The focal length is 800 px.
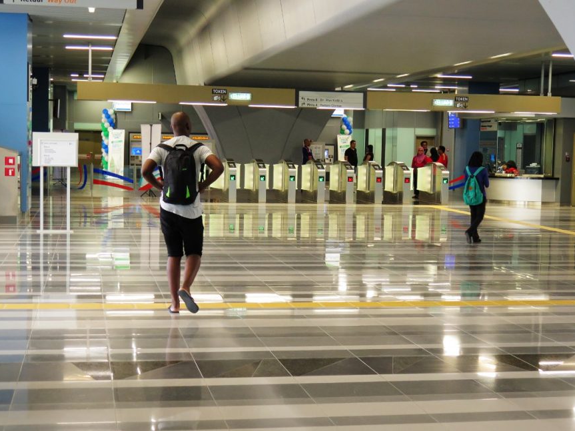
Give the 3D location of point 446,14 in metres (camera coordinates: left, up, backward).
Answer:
(-2.44, 3.07, -12.35)

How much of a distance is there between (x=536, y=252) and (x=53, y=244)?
24.0 feet

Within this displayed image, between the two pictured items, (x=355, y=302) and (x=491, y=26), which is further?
(x=491, y=26)

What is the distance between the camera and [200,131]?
1500 inches

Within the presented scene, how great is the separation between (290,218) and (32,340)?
11847 mm

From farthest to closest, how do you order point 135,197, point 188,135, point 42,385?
1. point 135,197
2. point 188,135
3. point 42,385

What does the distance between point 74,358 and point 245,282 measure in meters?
3.59

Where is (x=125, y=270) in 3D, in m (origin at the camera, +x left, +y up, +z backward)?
(1.93, -0.66, -9.59)

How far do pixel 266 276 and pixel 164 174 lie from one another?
2.85 metres

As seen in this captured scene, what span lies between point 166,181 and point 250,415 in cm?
294

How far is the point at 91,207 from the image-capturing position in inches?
768

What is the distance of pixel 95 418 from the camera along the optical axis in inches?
169

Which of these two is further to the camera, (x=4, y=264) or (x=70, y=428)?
(x=4, y=264)

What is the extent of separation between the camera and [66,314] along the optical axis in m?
6.98

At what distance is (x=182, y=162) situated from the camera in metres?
6.82

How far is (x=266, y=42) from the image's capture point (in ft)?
59.6

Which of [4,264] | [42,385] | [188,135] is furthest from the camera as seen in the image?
[4,264]

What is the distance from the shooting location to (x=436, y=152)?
84.6 feet

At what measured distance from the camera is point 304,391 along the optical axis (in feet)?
16.0

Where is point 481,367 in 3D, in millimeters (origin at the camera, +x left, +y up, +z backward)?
(-1328, -1041, -5528)

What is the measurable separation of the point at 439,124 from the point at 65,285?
3399cm

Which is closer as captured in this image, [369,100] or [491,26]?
[491,26]

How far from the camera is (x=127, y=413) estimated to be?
172 inches
